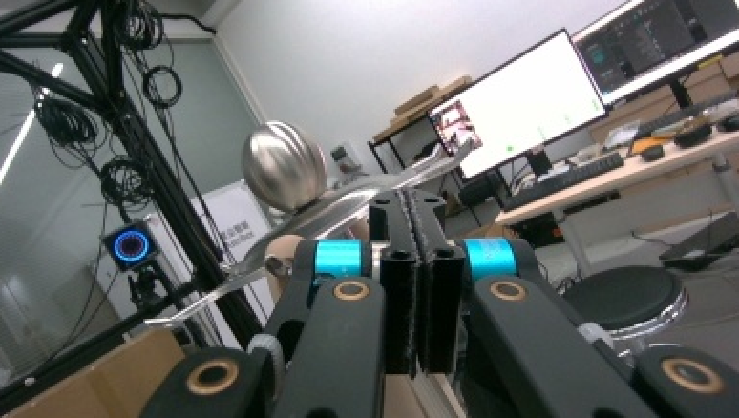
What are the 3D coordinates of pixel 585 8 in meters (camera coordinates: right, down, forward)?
(1.244, -1.159, 2.406)

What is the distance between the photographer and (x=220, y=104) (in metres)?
3.603

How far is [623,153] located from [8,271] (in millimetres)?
3163

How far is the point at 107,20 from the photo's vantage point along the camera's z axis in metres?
1.364

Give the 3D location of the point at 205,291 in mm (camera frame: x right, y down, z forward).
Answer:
(-608, 304, 1520)

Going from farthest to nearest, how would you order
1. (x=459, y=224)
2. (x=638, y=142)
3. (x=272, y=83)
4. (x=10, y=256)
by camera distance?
(x=272, y=83) → (x=459, y=224) → (x=10, y=256) → (x=638, y=142)

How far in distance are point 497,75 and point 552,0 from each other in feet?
4.049

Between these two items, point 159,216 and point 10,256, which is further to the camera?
point 10,256

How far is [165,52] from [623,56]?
10.829 feet

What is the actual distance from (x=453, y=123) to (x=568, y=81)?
1.506 feet

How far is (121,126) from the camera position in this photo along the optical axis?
144.5 cm

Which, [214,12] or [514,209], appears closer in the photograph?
[514,209]

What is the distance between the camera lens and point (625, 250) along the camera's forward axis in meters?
2.154

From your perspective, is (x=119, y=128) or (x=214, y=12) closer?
(x=119, y=128)

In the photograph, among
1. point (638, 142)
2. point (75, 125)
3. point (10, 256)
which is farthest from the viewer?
point (10, 256)

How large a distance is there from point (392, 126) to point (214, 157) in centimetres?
147.4

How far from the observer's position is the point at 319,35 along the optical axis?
10.799 ft

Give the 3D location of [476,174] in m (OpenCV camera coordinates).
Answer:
(0.464, -0.150, 1.817)

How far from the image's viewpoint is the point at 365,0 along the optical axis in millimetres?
3032

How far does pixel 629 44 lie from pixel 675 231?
1111mm

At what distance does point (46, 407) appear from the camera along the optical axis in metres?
1.608

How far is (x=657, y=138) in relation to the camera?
1.447 meters

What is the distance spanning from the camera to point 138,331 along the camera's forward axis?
6.820 feet
